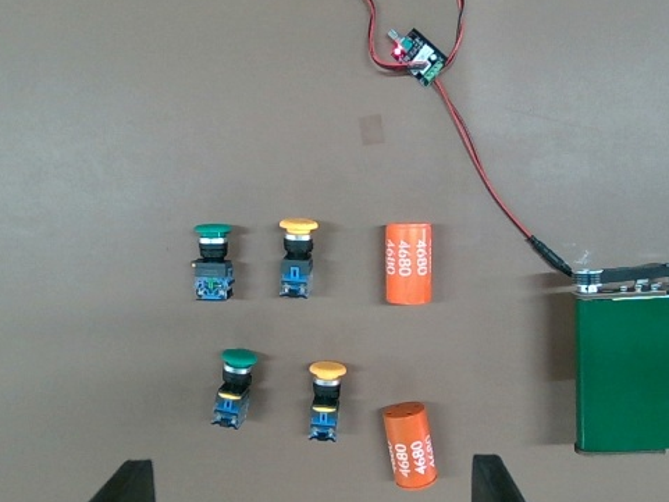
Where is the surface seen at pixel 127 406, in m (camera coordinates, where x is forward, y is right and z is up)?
(0.602, -0.231, -0.174)

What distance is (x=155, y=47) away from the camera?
0.571 m

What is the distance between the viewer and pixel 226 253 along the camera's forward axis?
1.867 feet

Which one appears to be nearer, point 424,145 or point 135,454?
point 424,145

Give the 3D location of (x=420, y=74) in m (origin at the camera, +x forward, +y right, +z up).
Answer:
(0.546, 0.087, 0.178)

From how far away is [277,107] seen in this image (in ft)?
1.860

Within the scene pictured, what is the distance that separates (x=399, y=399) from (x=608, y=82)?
39.4cm

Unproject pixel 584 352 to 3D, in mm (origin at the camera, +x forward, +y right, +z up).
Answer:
(497, 236, -96)

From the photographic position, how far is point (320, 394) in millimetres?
558

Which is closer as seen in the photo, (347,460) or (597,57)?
(597,57)

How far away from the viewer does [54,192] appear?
0.590 m

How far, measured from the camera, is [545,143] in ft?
1.801

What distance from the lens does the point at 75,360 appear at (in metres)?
0.602

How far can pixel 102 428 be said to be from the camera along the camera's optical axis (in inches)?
23.85

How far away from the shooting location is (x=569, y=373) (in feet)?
1.856

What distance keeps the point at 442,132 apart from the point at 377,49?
10.8 cm

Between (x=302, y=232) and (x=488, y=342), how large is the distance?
0.231 meters

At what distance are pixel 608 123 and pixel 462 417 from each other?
344mm

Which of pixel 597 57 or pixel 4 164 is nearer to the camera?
pixel 597 57

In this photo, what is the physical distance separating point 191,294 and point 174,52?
0.255m

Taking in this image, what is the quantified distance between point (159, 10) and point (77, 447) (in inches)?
19.13
